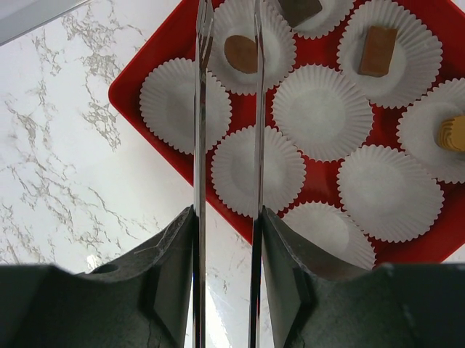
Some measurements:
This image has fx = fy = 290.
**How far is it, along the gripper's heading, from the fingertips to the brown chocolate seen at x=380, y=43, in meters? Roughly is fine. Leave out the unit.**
0.13

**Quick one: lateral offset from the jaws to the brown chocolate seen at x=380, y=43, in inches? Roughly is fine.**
right 5

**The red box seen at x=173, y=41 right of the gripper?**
No

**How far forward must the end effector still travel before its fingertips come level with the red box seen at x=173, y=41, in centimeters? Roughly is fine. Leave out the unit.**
14

